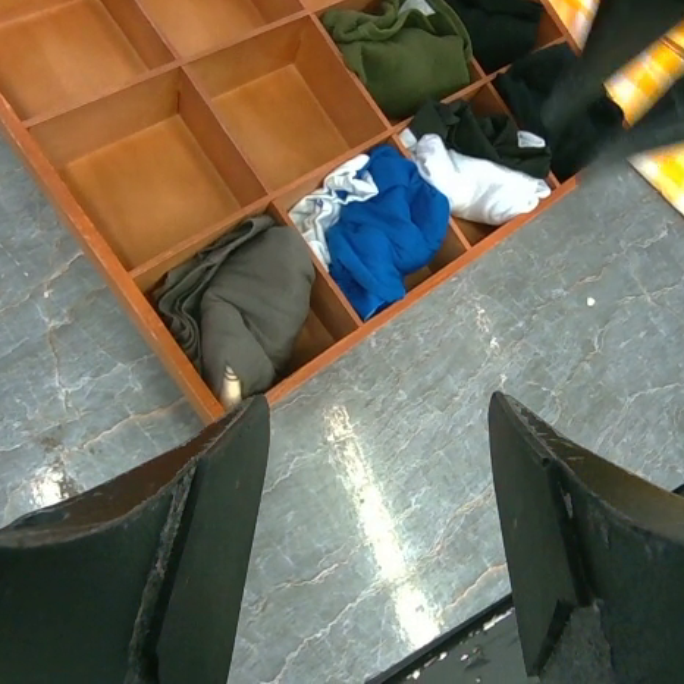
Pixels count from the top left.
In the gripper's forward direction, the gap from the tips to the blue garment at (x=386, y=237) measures 16.0 centimeters.
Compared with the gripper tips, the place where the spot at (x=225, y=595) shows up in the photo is lower.
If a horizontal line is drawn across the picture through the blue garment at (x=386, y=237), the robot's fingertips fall below it.
